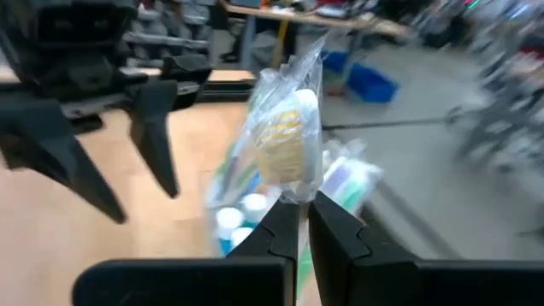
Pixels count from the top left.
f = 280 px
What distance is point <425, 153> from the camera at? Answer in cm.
233.4 centimetres
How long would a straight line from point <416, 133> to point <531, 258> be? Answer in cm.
131.4 centimetres
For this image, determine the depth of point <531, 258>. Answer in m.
1.563 metres
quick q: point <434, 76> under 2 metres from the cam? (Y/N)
N
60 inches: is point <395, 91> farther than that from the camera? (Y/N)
Y
